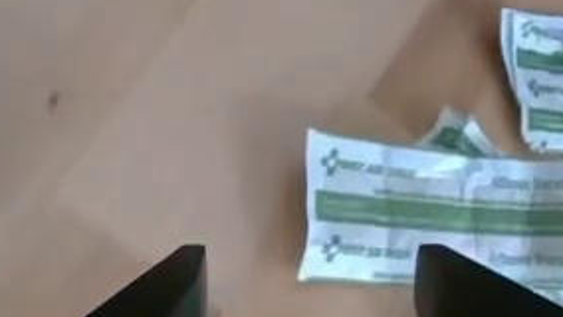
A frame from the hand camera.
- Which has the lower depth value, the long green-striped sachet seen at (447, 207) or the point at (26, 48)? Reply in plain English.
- Between the long green-striped sachet seen at (447, 207) and the point at (26, 48), the lens is nearest to the point at (26, 48).
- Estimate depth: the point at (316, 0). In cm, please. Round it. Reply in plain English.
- The estimated depth of the point at (316, 0) from the camera is 18 cm.
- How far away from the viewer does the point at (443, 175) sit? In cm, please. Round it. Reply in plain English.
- In camera coordinates, the point at (443, 175) has a depth of 17 cm.
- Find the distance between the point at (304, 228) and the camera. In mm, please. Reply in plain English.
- In camera coordinates, the point at (304, 228) has a depth of 155 mm.
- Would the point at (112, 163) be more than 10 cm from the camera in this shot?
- yes
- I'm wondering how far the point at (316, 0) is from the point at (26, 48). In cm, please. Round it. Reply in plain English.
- The distance of the point at (26, 48) from the point at (316, 0) is about 8 cm.
